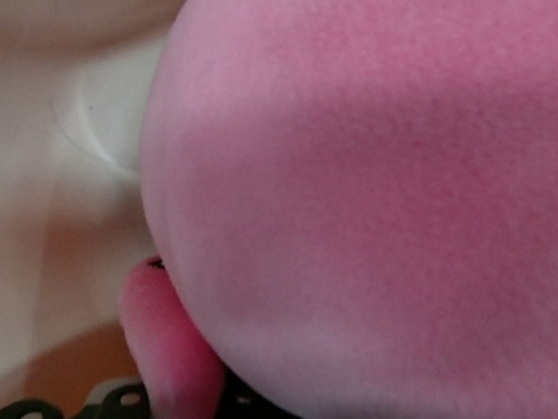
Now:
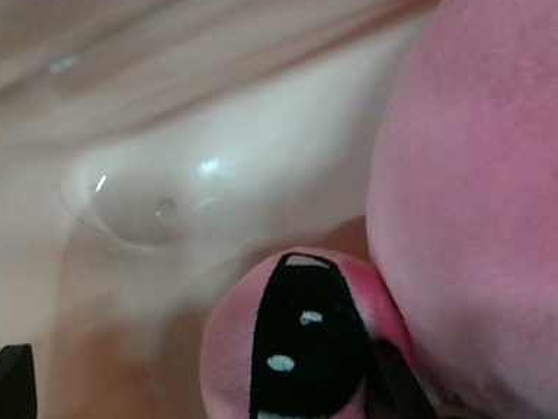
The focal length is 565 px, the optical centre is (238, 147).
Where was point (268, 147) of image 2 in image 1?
hidden
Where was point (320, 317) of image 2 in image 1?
moved
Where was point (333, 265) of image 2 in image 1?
moved
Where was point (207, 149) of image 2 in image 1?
hidden
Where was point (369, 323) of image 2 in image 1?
moved
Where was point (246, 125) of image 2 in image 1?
hidden
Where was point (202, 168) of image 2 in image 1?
hidden
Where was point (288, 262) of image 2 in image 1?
moved
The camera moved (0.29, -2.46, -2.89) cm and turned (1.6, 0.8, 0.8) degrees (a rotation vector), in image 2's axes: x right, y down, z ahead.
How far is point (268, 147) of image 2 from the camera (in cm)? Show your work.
Match in image 1: hidden, so can't triangulate
Depth by eye ≈ 20.6 cm
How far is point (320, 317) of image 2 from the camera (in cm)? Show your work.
Match in image 1: it moved, so can't triangulate
Depth by eye ≈ 14.2 cm
